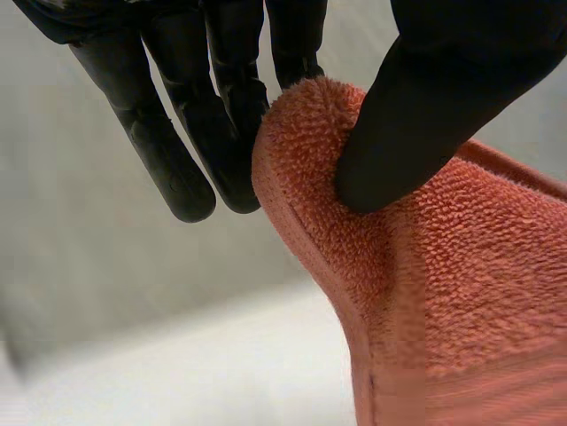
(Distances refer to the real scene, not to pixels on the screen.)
<question>how far apart the point at (200, 293) and the point at (345, 61)
Tell me briefly.</question>
<answer>That's roughly 52.0 centimeters.</answer>
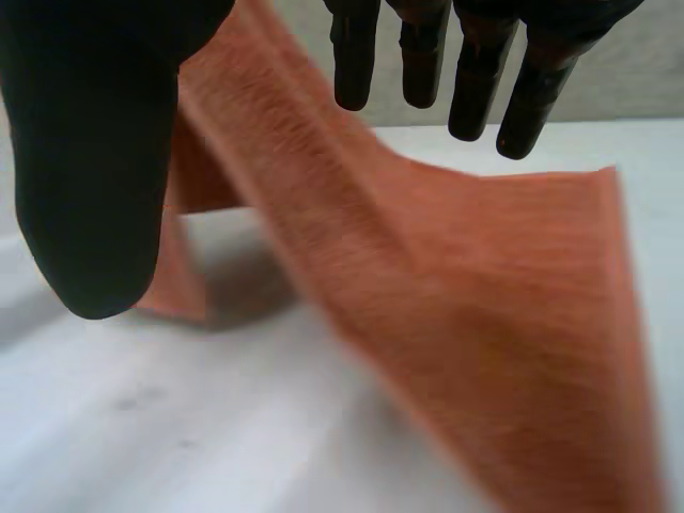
<question>how far apart the point at (643, 64) and the point at (670, 143)
Tell me briefly.</question>
<answer>That's roughly 13.8 centimeters.</answer>
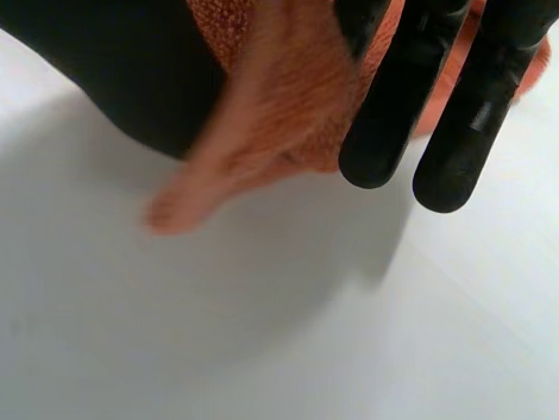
<question>how far apart the point at (4, 145) and the point at (5, 149)
Tell me briefly.</question>
<answer>That's roughly 0.1 centimeters.</answer>
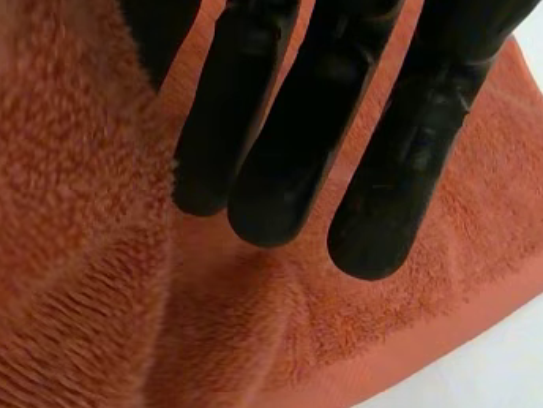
<question>how far apart the point at (528, 405) and the point at (357, 313)
Tell me briefly.</question>
<answer>That's roughly 9.4 centimeters.</answer>
